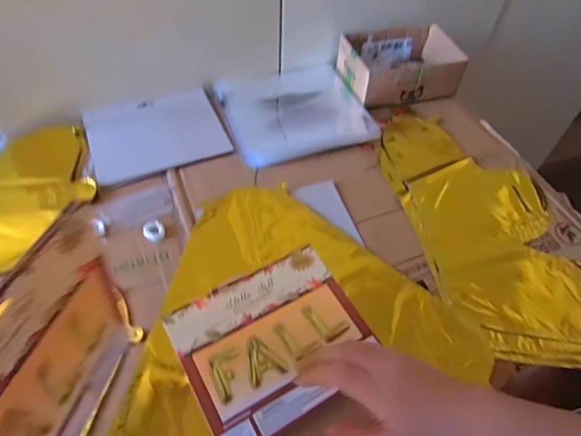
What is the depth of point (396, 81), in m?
0.709
